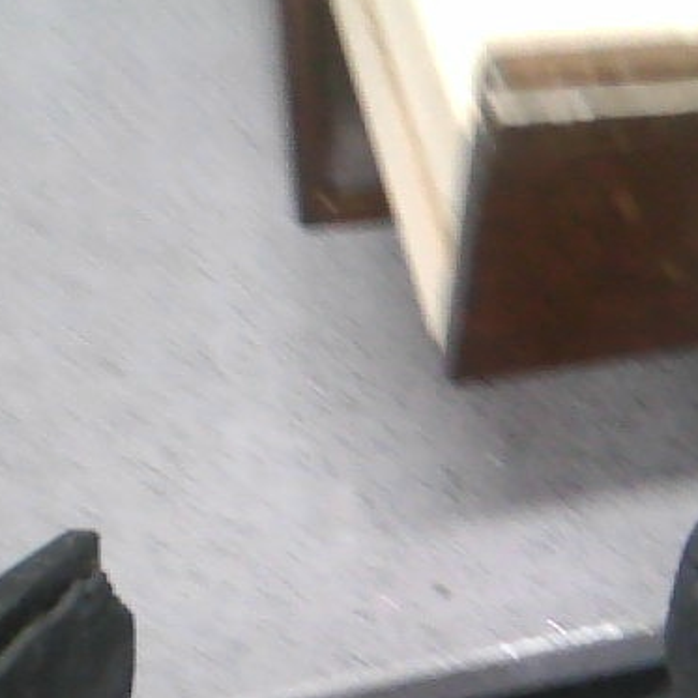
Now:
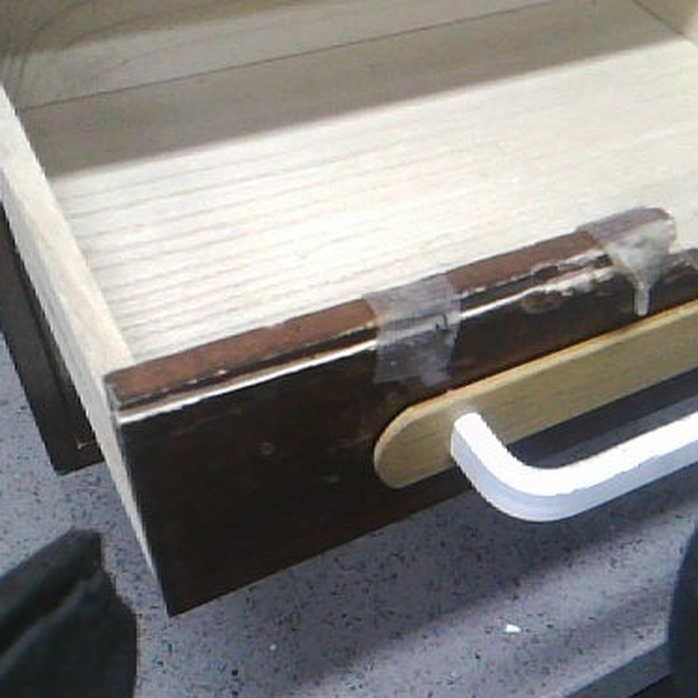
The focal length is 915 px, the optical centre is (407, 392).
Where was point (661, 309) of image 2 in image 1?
out of view
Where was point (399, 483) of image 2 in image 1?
out of view
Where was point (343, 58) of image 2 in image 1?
out of view
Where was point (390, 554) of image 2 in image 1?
[635, 401]
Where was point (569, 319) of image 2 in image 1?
out of view
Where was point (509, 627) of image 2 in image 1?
out of view
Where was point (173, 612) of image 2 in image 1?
[454, 379]
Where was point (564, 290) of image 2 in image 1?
out of view
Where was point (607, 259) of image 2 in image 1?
out of view
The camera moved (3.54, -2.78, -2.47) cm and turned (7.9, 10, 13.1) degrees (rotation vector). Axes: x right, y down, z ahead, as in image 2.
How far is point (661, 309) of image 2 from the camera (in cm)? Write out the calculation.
In image 1: out of view, so can't triangulate
Depth ≈ 23.4 cm
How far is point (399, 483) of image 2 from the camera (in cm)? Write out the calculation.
In image 1: out of view, so can't triangulate
Depth ≈ 22.9 cm
